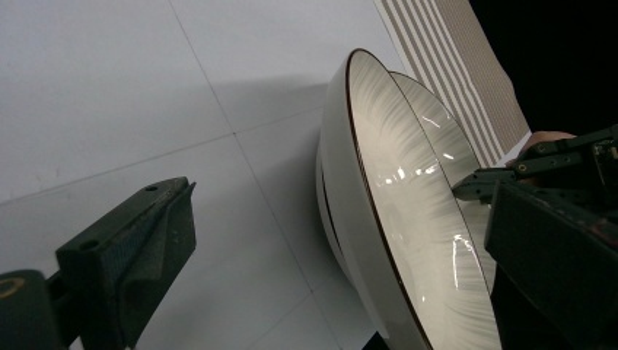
(1) distance camera the surface at (312, 16)
Solution: 25.6 centimetres
(2) How far back from the lens is the surface at (456, 124)?
Solution: 26.8 centimetres
(3) Depth comparison between the surface at (449, 50) and the surface at (283, 236): which is farther?
Solution: The surface at (449, 50)
(4) Identify the one closer to the camera: the surface at (435, 24) or the surface at (443, 276).
Solution: The surface at (443, 276)
(5) depth from camera for the surface at (319, 228)
Solution: 20.2 centimetres
